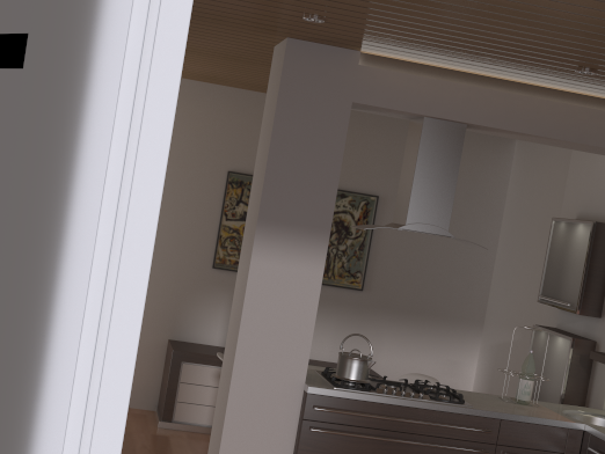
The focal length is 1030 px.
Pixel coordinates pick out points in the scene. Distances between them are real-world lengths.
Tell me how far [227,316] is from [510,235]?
2.43 m

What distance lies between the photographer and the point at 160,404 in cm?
806

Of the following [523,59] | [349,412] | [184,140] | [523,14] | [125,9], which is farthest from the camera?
[184,140]

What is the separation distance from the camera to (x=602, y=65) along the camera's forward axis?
4.81m

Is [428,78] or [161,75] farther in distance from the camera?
[428,78]

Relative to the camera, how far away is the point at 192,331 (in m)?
8.34

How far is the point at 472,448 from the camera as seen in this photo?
5611 millimetres

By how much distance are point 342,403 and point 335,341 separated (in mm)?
3095

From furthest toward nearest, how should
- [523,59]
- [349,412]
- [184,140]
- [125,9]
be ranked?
[184,140], [349,412], [523,59], [125,9]

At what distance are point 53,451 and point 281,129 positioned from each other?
3682 millimetres

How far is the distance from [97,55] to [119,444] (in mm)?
728

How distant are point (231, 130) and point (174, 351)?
1.86 m

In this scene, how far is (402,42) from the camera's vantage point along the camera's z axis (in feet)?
16.4

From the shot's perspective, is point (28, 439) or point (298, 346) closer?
point (28, 439)

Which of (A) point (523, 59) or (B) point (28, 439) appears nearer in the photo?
(B) point (28, 439)

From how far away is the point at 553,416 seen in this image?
5843mm

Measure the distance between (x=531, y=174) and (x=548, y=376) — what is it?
2.12 metres

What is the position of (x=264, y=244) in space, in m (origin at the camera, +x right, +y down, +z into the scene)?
(-0.20, 0.10, 5.43)

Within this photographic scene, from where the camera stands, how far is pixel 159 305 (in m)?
8.27

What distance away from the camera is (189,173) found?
8.27 meters

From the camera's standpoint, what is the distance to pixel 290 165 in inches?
214

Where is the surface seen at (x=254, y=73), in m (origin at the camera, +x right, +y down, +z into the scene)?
(-0.34, -1.07, 7.17)

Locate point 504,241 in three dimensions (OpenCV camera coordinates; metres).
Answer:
(1.68, 0.12, 8.69)
